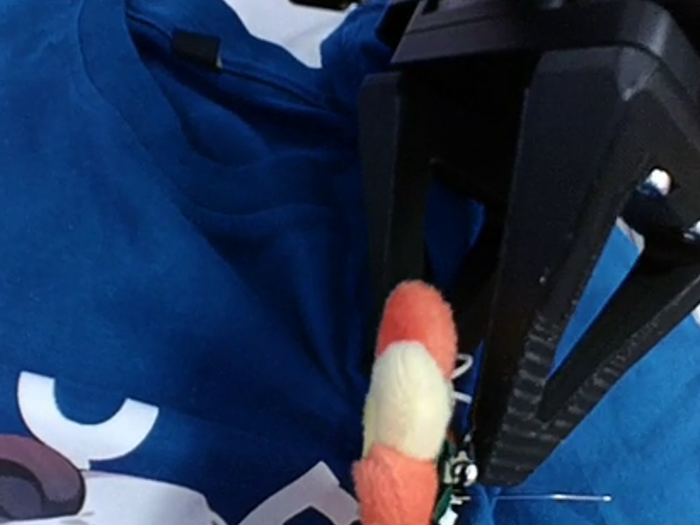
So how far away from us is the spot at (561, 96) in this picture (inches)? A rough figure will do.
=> 3 inches
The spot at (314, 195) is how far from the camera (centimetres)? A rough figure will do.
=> 16 centimetres
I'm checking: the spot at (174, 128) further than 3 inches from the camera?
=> yes
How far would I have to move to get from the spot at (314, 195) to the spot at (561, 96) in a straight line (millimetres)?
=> 93 millimetres
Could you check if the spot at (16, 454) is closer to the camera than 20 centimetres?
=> yes
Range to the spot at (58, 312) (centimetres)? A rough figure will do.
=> 12 centimetres
